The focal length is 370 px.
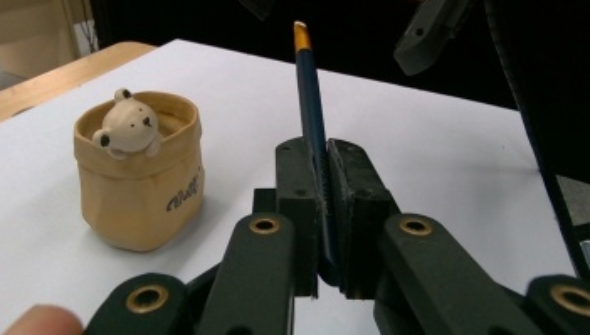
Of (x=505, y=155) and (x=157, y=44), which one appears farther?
(x=157, y=44)

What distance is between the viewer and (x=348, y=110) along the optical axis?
16.64 inches

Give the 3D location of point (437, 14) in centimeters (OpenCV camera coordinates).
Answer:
(5.4, -5.8, 14.0)

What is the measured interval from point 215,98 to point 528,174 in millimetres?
329

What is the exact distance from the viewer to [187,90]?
0.429m

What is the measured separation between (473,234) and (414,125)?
15.9 cm

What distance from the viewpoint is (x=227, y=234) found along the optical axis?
0.841ft

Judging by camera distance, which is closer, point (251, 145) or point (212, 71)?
point (251, 145)

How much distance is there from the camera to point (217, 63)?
500mm

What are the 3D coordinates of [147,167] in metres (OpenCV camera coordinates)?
(-0.083, 0.000, 0.202)

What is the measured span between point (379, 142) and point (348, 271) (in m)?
0.302

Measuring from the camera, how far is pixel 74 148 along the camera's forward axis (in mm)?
204

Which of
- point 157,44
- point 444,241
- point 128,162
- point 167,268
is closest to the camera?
point 444,241

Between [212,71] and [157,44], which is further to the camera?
[157,44]

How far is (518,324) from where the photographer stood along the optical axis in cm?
5.3

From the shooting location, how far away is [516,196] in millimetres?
323

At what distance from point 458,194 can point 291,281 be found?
0.293 metres

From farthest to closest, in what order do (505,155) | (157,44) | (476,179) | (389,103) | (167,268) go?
(157,44), (389,103), (505,155), (476,179), (167,268)

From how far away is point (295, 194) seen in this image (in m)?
0.081

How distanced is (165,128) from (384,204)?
216mm

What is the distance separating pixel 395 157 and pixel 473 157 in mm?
79

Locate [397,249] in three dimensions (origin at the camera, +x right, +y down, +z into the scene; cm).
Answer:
(2.0, 1.6, 7.1)

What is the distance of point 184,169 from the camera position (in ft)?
0.746
